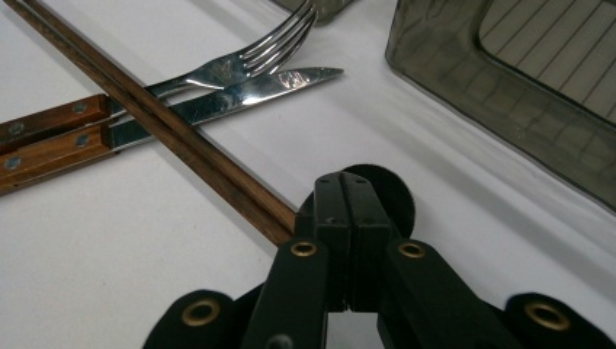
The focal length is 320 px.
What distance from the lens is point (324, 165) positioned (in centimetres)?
13.0

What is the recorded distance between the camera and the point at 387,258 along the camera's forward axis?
6.8 cm

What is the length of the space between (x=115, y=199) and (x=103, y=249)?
0.020 meters

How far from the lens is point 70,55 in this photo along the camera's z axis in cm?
16.0

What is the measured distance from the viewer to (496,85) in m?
0.116

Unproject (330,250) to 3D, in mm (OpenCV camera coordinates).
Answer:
(5, 17, 73)

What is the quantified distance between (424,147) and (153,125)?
117 millimetres

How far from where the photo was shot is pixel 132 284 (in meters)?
0.114

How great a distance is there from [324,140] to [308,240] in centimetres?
7.1

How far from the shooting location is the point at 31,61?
6.49 inches

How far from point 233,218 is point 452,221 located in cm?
8.3

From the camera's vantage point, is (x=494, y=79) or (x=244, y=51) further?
(x=244, y=51)

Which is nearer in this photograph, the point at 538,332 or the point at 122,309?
the point at 538,332

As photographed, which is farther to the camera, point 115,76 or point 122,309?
point 115,76

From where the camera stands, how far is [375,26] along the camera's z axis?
0.163m

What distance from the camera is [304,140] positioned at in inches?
5.34

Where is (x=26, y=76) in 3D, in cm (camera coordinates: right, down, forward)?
(-14.4, -5.1, 16.1)

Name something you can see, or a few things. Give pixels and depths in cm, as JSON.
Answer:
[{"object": "wooden-handled fork", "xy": [240, 61], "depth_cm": 15.2}]
